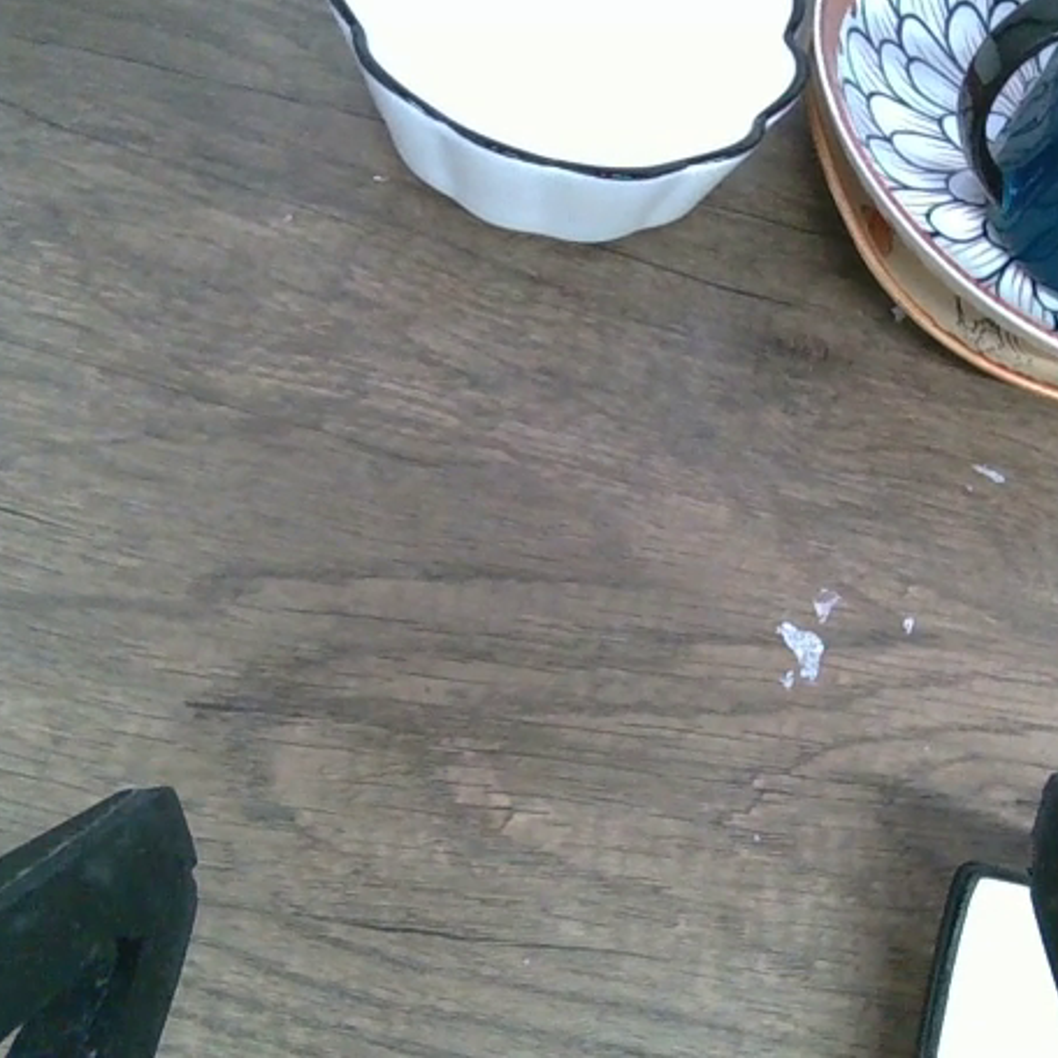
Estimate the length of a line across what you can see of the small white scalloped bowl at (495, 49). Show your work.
Real size ≈ 12.0 cm
Edge pixels: (372, 93), (799, 93)
Size in pixels = 799 − 372 = 427 px
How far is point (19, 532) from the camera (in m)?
0.218
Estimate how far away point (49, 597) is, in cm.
21.3
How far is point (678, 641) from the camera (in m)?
0.237
